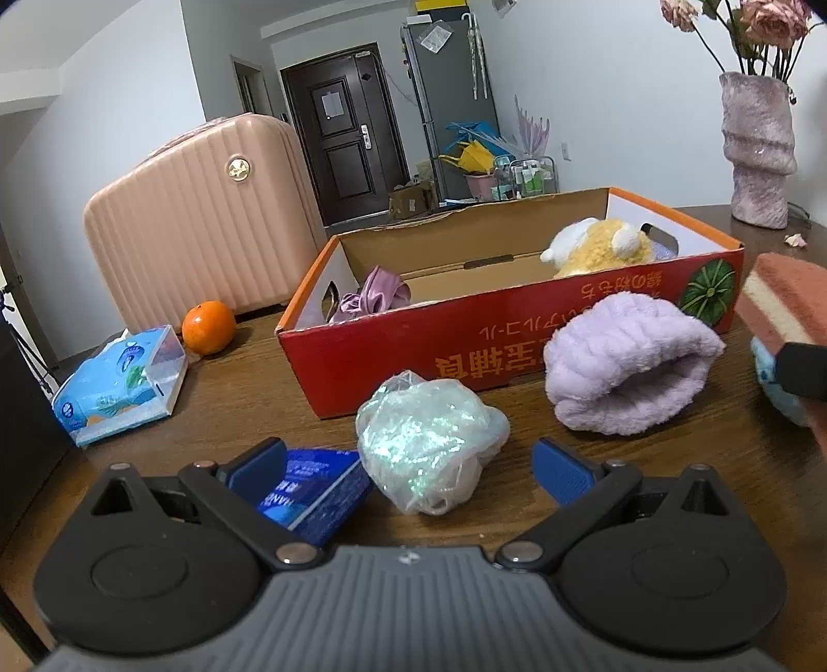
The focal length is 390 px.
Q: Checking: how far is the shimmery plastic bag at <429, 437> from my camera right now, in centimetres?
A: Approximately 15.4cm.
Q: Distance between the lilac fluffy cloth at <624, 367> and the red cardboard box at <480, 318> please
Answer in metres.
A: Roughly 0.084m in a straight line.
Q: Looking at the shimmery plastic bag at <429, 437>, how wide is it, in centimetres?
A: Best guess: 6.0cm.
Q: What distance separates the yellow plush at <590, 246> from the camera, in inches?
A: Maybe 9.3in.
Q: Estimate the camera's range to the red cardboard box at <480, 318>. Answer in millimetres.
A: The camera is 213mm from the red cardboard box at <480, 318>.
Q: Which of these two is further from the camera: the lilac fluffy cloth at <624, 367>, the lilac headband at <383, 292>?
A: Farther: the lilac headband
